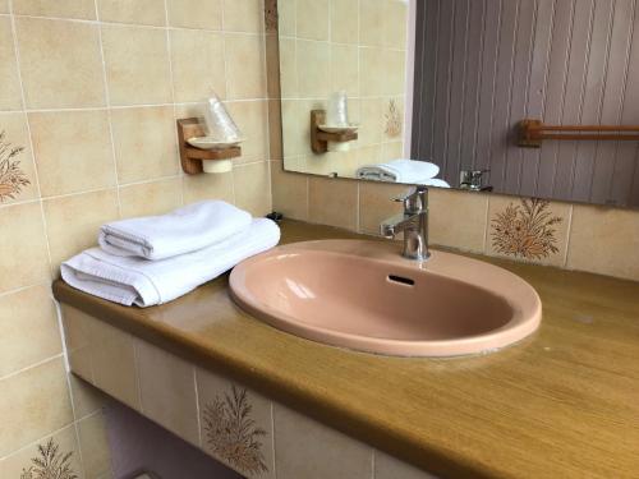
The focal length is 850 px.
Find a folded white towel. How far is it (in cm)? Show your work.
Pixel: (165, 272)
Endpoints: (70, 285), (277, 242)
Span in pixels = sqrt((277 - 70)**2 + (285 - 242)**2) = 211 px
True span ~ 32.0 cm
Distance from the camera = focal length * true span / span in pixels = 850 * 32.0 / 211 = 128.9 cm
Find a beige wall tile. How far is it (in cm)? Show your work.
Pixel: (168, 391)
Endpoints: (143, 341), (196, 445)
Span in pixels = sqrt((196 - 143)**2 + (445 - 341)**2) = 117 px
True span ~ 16.7 cm
Distance from the camera = focal length * true span / span in pixels = 850 * 16.7 / 117 = 121.3 cm
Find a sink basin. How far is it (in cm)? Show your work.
Pixel: (386, 299)
Endpoints: (230, 281), (539, 314)
Span in pixels = sqrt((539 - 230)**2 + (314 - 281)**2) = 311 px
True span ~ 48.5 cm
Distance from the camera = focal length * true span / span in pixels = 850 * 48.5 / 311 = 132.6 cm
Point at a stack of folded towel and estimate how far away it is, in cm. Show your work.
Pixel: (169, 252)
Endpoints: (64, 280), (276, 226)
Span in pixels = sqrt((276 - 64)**2 + (280 - 226)**2) = 219 px
True span ~ 33.6 cm
Distance from the camera = focal length * true span / span in pixels = 850 * 33.6 / 219 = 130.4 cm
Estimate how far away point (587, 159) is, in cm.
125.9
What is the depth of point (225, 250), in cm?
135.1
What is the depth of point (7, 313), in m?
1.306
